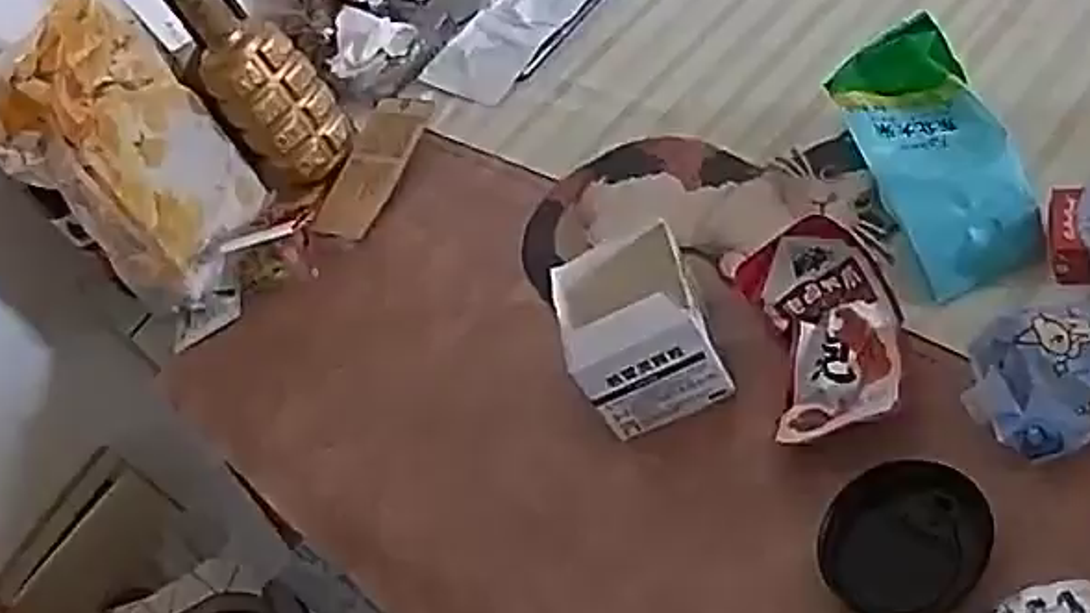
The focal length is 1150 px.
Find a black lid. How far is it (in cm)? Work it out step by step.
Location: (905, 541)
Edge pixels: (815, 542), (994, 542)
Span in pixels = 994 − 815 = 179 px
Actual span ≈ 9.3 cm
Depth = focal length × actual span / span in pixels = 1150 × 9.3 / 179 = 59.7 cm
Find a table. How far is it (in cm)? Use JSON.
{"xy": [489, 523], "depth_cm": 68.2}
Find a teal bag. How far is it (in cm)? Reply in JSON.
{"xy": [933, 171], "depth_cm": 65.9}
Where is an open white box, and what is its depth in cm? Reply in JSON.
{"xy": [637, 337], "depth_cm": 62.5}
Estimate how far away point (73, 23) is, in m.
0.765
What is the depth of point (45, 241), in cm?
100.4
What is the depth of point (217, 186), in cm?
91.0
